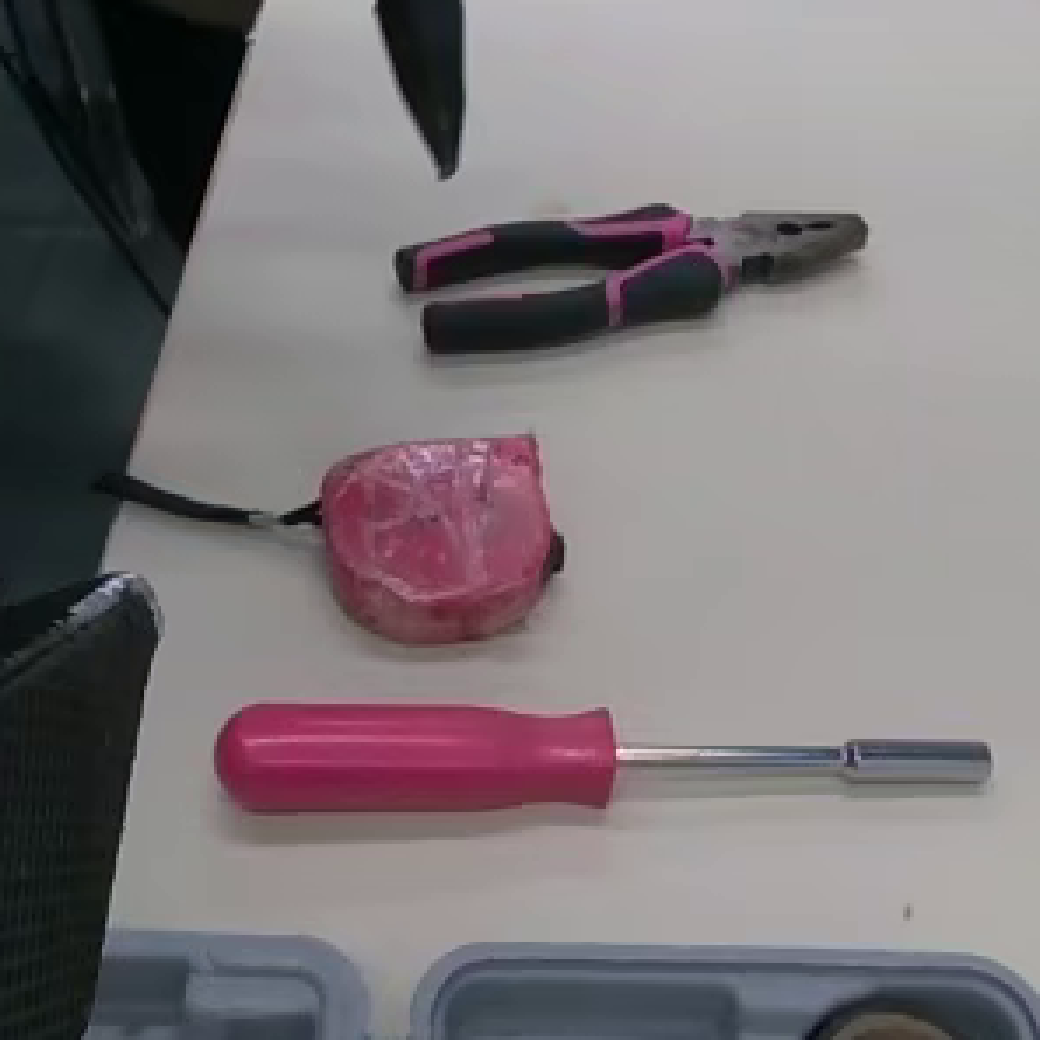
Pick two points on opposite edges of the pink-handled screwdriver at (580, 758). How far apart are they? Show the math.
Real size: about 17.2 cm
Opposite edges: (215, 758), (989, 758)
Size in the image = 989 - 215 = 774 px
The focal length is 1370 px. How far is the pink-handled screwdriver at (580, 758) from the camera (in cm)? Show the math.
Distance from the camera = focal length * real size / size in the image = 1370 * 17.2 / 774 = 30.4 cm
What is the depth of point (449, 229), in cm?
46.4
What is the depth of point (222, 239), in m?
0.457
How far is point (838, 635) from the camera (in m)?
0.343
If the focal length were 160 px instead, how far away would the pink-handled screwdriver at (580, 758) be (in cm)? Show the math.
Distance from the camera = focal length * real size / size in the image = 160 * 17.2 / 774 = 3.6 cm
